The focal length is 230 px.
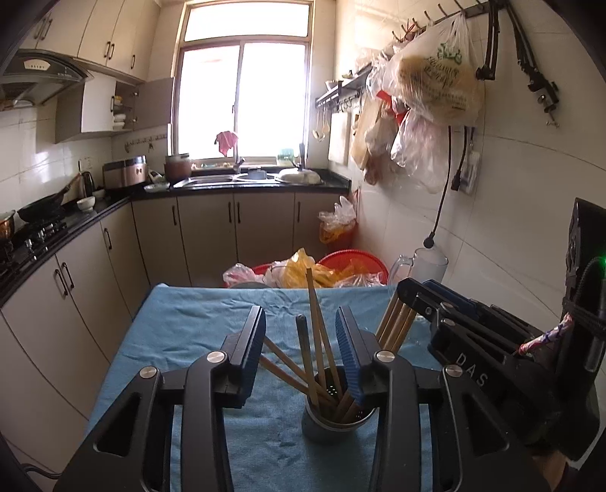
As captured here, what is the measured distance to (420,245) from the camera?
74.5cm

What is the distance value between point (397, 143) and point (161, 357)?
31.08 inches

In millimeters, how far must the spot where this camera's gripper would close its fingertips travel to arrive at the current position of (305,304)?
393

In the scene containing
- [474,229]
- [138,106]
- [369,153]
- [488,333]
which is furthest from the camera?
[138,106]

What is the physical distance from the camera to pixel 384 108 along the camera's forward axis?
2.290 ft

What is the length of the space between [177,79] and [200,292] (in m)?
1.992

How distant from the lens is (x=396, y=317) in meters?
0.237

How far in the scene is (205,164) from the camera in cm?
180.3

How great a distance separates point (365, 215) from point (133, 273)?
151.2 cm

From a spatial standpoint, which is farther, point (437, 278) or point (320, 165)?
point (320, 165)

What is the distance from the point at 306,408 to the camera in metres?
0.217

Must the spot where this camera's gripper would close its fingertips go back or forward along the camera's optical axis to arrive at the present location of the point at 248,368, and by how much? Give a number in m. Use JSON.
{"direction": "back", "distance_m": 0.050}

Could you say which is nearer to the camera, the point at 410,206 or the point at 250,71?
the point at 410,206

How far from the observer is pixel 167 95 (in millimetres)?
1362

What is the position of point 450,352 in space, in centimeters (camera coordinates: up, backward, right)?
(-4.4, -8.0, 6.6)

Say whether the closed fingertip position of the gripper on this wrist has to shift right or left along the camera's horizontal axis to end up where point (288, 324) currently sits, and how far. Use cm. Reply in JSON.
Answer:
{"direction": "left", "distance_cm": 2.7}

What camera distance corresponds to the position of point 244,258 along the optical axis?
5.029 ft

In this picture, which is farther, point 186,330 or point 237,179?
point 237,179

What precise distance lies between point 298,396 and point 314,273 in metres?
0.614

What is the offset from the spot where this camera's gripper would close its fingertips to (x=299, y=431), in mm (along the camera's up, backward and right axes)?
(-215, -123, -2)

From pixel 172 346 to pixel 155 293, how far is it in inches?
7.37

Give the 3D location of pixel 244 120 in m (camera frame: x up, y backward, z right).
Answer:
(1.106, -1.701, -0.483)

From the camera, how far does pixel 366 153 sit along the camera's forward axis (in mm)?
920

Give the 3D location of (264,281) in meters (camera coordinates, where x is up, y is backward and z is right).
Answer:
(-0.113, -0.890, -0.141)

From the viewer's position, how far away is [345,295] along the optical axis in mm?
557

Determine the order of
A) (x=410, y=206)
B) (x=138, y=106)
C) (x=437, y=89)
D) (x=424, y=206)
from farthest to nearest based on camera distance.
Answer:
1. (x=138, y=106)
2. (x=410, y=206)
3. (x=424, y=206)
4. (x=437, y=89)

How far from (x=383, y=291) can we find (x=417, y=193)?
1.336 ft
